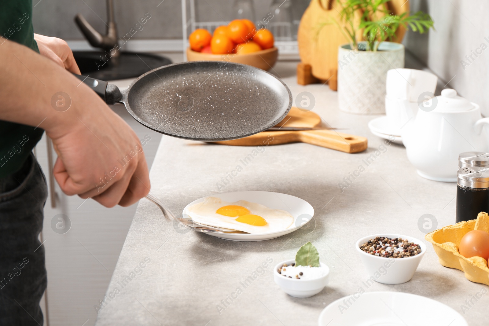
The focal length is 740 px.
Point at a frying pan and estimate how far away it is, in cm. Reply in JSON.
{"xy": [202, 99], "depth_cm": 120.4}
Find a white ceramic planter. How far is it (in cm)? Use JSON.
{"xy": [366, 76], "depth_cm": 157.0}
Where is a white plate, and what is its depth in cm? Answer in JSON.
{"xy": [269, 202], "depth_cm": 113.2}
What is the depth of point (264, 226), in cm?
104.9
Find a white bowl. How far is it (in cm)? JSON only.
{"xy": [391, 264], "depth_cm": 92.8}
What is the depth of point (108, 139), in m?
0.871
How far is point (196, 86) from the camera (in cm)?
123.6
